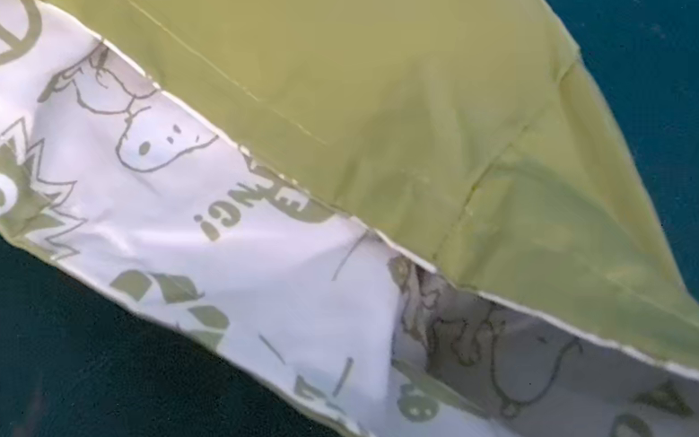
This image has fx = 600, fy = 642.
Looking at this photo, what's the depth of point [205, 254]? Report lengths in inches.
5.5 inches
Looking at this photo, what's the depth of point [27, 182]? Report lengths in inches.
5.2 inches
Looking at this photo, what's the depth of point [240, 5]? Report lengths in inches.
6.0 inches
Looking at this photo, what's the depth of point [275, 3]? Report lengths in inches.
6.2 inches
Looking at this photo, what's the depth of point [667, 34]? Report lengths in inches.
10.5 inches
